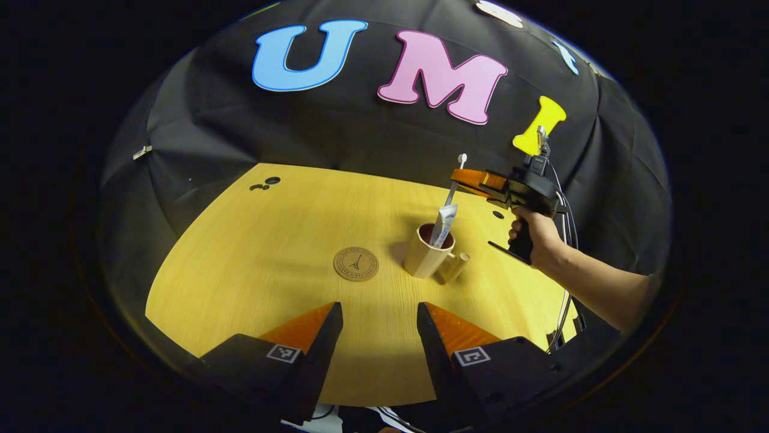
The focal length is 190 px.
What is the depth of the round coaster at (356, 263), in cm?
36.3
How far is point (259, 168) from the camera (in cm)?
55.7
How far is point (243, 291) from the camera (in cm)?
24.0
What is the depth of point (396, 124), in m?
0.48
